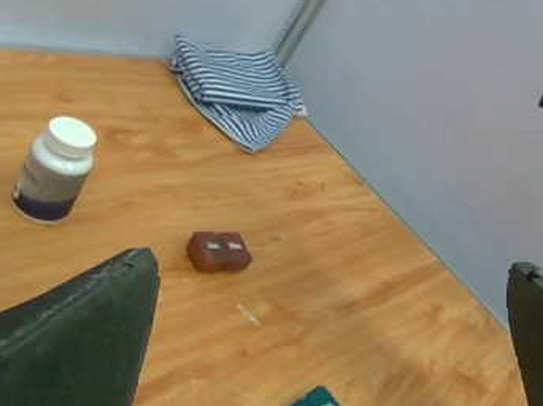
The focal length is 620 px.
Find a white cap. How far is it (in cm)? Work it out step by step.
Pixel: (70, 137)
Edge pixels: (48, 128), (92, 146)
Size in the image = sqrt((92 - 48)^2 + (146 - 128)^2) = 48 px
Physical size ≈ 3.6 cm
Depth = focal length * physical size / size in the image = 620 * 3.6 / 48 = 46.5 cm
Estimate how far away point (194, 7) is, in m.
0.89
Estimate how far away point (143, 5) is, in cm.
82.5
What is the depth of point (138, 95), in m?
0.78
